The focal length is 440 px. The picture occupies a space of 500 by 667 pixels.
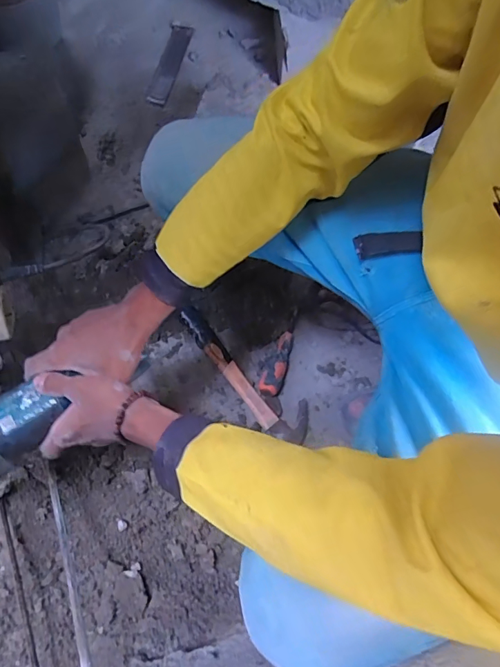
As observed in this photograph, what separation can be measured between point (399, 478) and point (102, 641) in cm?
47.0

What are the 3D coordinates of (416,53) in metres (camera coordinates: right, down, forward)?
(0.099, -0.171, 0.273)

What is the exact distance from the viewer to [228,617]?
57.9 cm

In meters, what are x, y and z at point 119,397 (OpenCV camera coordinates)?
(-0.126, 0.060, 0.405)

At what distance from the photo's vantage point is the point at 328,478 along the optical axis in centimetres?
30.6

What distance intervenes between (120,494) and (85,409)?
285 mm

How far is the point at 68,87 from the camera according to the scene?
918 millimetres

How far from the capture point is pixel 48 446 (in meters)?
0.437

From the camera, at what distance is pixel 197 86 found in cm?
98.4

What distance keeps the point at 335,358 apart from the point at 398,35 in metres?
0.540

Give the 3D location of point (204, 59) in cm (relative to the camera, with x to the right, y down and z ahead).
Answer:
(-11.4, -65.3, 100.6)

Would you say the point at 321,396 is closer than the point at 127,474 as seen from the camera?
No

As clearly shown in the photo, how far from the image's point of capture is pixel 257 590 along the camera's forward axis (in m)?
0.329

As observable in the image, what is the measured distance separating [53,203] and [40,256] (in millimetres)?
133

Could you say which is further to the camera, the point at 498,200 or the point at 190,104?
the point at 190,104

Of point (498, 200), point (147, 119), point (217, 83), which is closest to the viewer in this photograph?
point (498, 200)

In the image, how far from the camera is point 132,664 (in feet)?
1.666

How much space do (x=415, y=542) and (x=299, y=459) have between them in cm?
9.9

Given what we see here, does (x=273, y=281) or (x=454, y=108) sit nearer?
(x=454, y=108)

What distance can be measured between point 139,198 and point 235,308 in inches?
12.16

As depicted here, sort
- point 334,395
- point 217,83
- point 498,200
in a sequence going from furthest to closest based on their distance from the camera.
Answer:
point 217,83 → point 334,395 → point 498,200

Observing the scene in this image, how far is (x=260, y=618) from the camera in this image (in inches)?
12.93

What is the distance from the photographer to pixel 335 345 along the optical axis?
2.516 ft
